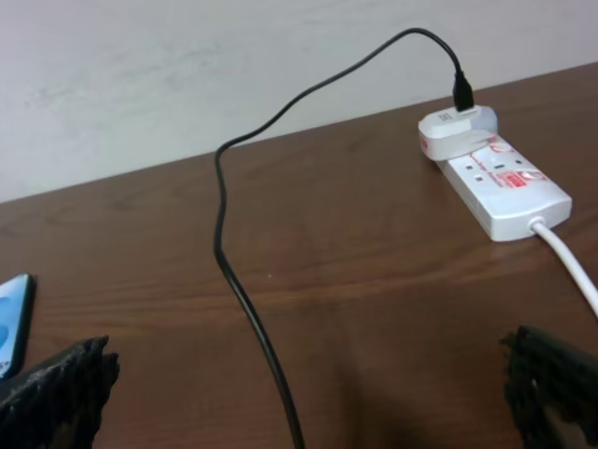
how far the spot at pixel x=314, y=74 from the spot at pixel x=526, y=172
Use cm.
Answer: About 32.4 centimeters.
If you measured from the camera, would the spot at pixel x=21, y=177 or the spot at pixel x=314, y=74 be closer?
Answer: The spot at pixel x=314, y=74.
What depth does the camera see the spot at pixel x=393, y=379 at in cm?
Answer: About 24.7 centimeters.
